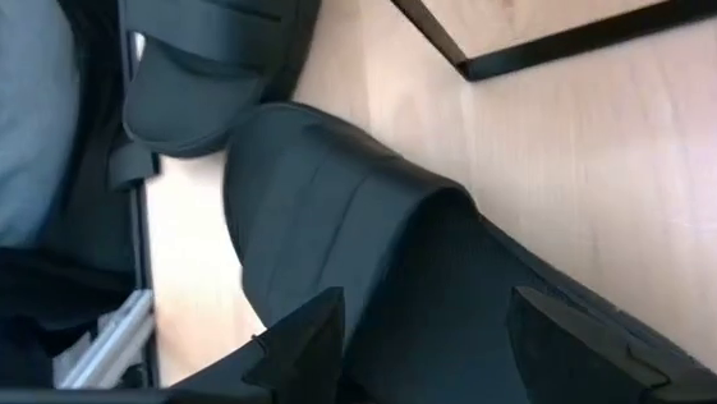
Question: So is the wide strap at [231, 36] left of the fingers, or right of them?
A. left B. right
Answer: A

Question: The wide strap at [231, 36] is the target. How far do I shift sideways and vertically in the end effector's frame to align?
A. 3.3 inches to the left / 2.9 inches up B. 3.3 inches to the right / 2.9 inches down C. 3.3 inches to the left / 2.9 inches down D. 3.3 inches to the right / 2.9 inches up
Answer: A

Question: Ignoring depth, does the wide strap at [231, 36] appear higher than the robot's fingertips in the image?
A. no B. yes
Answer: B

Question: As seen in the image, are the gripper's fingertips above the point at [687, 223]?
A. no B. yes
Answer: A

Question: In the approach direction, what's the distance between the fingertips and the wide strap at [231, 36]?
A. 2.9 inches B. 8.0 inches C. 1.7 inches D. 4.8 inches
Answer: D

